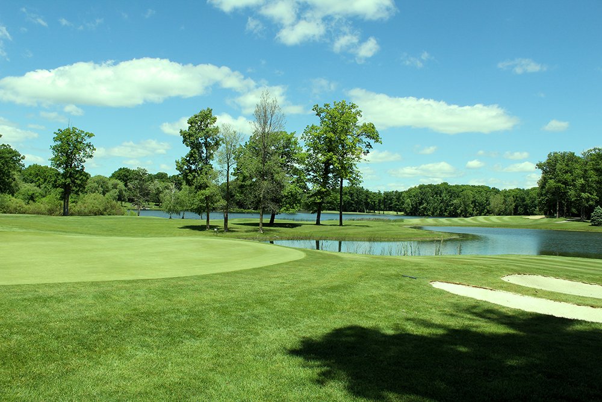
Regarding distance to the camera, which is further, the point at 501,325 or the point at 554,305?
the point at 554,305

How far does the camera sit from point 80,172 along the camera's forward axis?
2119 inches

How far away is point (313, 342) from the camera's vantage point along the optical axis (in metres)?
6.68

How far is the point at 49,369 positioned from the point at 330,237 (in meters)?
34.6

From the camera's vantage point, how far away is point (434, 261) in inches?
727

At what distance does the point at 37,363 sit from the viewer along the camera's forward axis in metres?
5.24

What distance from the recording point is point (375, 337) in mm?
7039

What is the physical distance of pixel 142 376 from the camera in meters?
5.10

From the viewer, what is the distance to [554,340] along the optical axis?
6953 millimetres

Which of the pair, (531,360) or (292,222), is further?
(292,222)

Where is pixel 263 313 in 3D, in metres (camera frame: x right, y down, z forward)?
(-0.79, 2.39, 8.16)

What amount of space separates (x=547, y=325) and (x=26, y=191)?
82.8m

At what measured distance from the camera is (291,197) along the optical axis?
1897 inches

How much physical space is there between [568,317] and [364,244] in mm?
25909

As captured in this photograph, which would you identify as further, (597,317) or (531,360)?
(597,317)

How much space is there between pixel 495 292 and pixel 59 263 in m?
13.8

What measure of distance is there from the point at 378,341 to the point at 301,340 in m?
1.38

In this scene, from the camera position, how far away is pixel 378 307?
9.27 m

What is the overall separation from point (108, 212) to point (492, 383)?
221 feet

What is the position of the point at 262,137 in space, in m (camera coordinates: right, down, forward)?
(-4.20, -6.89, 41.25)

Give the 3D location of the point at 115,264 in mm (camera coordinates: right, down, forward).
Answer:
(-6088, 2092, 12516)

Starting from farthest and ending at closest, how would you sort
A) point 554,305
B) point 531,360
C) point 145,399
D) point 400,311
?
point 554,305
point 400,311
point 531,360
point 145,399

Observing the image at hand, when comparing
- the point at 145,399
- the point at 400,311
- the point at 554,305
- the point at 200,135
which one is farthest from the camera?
the point at 200,135
